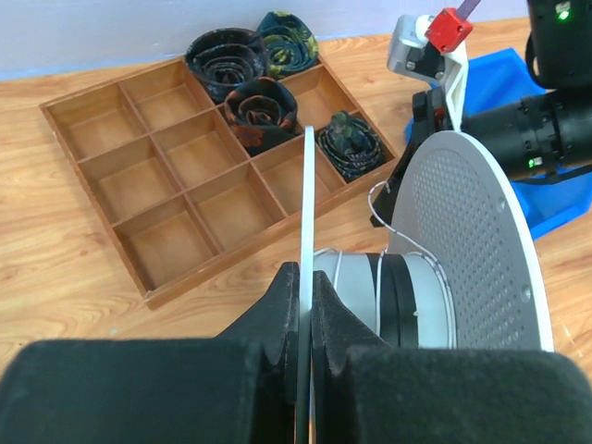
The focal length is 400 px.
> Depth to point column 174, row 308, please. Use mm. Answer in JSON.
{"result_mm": 439}
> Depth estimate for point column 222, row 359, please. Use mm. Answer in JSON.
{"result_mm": 33}
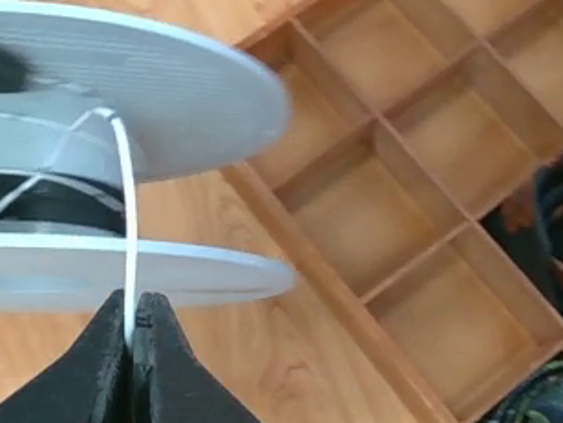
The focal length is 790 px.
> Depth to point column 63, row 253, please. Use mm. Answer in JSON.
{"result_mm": 199}
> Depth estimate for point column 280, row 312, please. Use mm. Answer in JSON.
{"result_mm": 500}
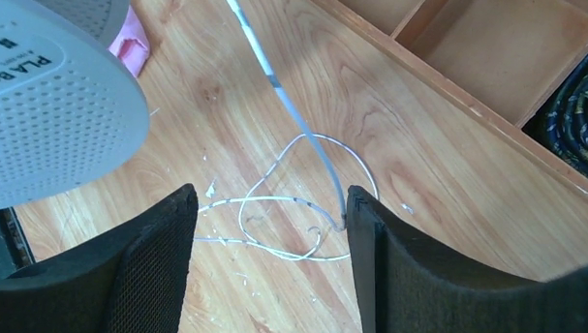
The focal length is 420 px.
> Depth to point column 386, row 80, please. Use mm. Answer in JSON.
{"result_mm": 292}
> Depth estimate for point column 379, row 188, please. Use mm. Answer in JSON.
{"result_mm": 296}
